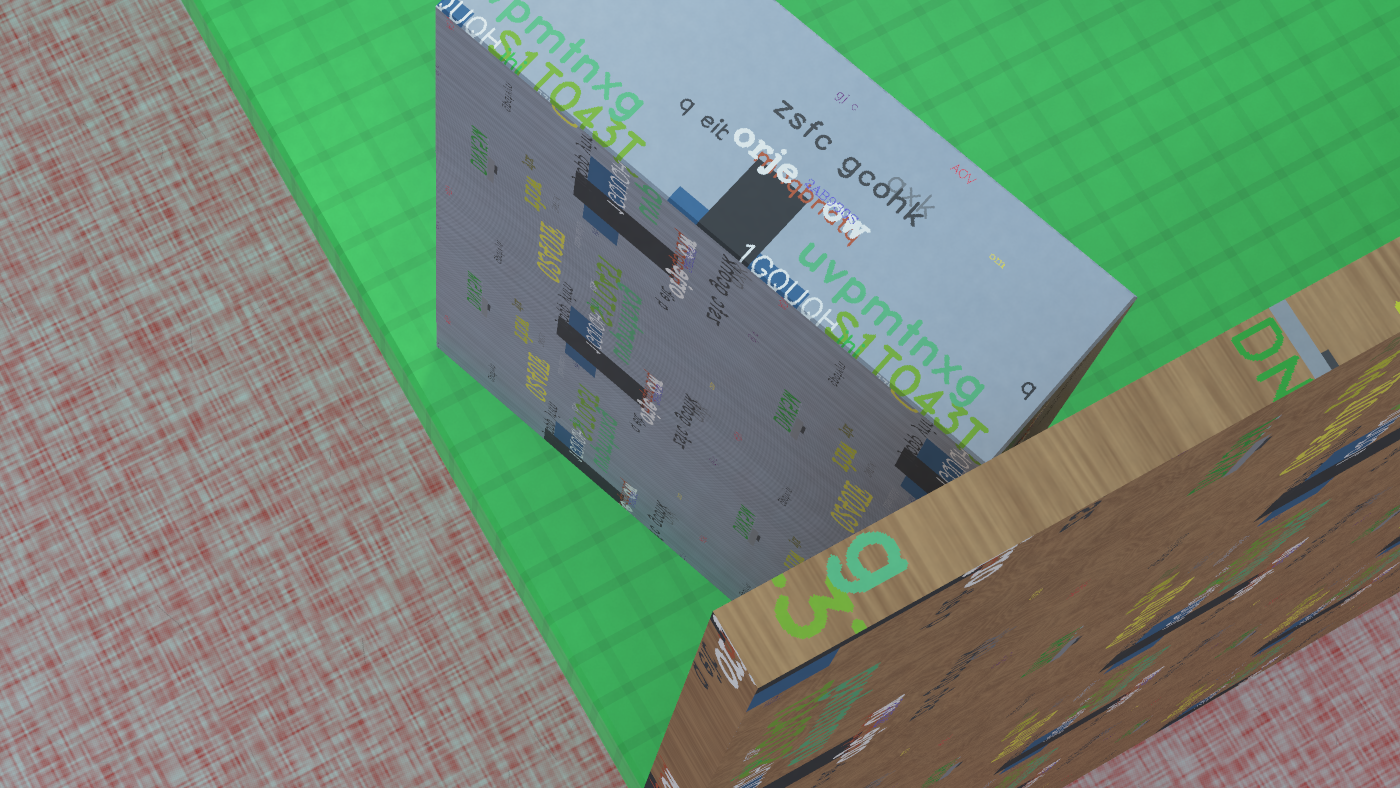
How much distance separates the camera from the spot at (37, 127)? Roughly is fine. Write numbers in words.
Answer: One hundred eighty-three centimetres
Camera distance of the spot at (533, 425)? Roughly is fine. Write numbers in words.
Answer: Ninety-three centimetres
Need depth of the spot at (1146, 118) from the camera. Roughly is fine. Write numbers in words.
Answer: Ninety-nine centimetres
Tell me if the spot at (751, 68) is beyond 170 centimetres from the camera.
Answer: No
